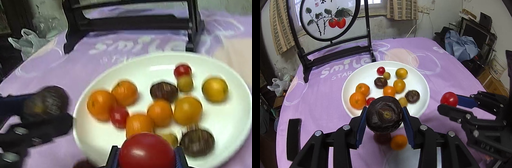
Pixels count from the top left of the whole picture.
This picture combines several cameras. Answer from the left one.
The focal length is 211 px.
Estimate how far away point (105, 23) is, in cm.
54.0
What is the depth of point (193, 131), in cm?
24.6
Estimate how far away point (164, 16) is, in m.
0.469
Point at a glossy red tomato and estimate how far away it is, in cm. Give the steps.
Location: (147, 162)
Edge pixels: (118, 158), (175, 158)
Span in pixels = 175 - 118 = 57 px
Actual span: about 3.0 cm
Distance = focal length * actual span / span in pixels = 211 * 3.0 / 57 = 11.1 cm
